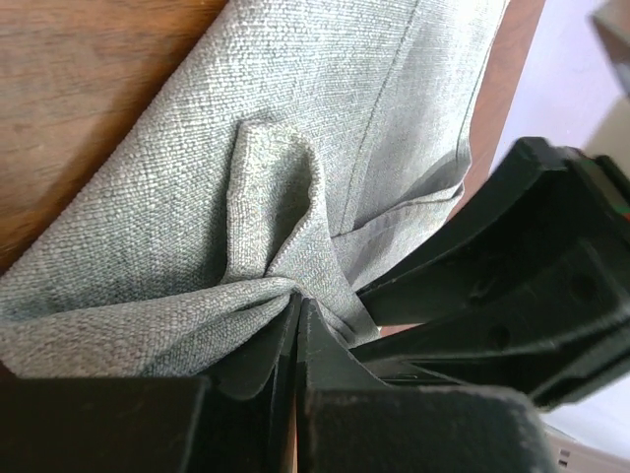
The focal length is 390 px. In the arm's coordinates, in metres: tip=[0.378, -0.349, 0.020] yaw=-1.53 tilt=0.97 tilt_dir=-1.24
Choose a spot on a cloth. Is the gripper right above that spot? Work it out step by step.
Cloth: pixel (298, 157)
Going straight down, the gripper lands at: (284, 294)
Error right in the image: about -0.004 m
Error up in the image: about 0.061 m
Image right, in the arm's axes = (cos(yaw), sin(yaw)) = (cos(-1.53), sin(-1.53)) = (0.041, -0.999)
Image up, in the arm's axes = (-sin(yaw), cos(yaw)) = (0.999, 0.041)
Move = error right * image right + error up * image up = -0.004 * (0.041, -0.999) + 0.061 * (0.999, 0.041) = (0.061, 0.006) m
Goal = tip + move = (0.378, -0.349) + (0.061, 0.006) = (0.439, -0.343) m
Length of the move = sqrt(0.061^2 + 0.006^2) = 0.061 m
Lined up (within 0.02 m)? 0.061 >= 0.02, so no
